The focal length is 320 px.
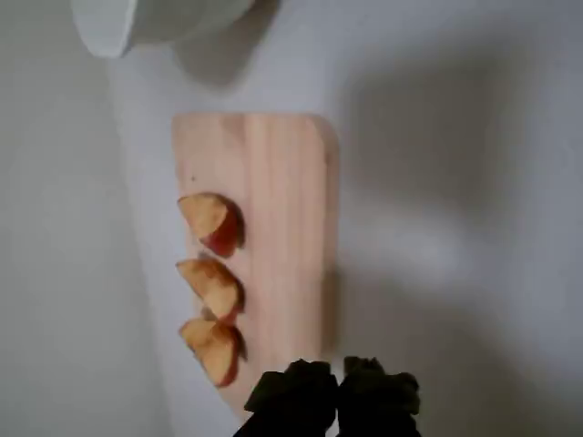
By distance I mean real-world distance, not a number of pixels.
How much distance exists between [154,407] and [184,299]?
1.128 feet

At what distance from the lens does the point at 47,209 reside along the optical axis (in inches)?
17.51

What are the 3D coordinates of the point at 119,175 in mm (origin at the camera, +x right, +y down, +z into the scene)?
(-224, -98, 486)

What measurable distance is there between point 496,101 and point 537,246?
0.146 feet

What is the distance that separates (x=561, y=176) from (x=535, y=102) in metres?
0.021

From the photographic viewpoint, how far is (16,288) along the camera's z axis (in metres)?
0.443

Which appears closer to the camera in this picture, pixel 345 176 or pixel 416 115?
pixel 416 115

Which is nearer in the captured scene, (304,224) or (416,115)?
(416,115)

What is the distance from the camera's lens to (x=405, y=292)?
5.22 inches

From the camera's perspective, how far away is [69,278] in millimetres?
478

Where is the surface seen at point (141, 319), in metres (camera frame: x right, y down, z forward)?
(-0.219, 0.141, 0.557)

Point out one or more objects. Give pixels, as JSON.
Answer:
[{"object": "bowl", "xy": [128, 22]}]

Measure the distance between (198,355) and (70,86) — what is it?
1.340 ft

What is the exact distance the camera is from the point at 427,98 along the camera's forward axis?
106 mm

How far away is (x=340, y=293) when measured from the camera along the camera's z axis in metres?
0.163

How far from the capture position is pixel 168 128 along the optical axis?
0.294 metres

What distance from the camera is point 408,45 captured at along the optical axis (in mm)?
105

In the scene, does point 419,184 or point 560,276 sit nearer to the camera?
point 560,276
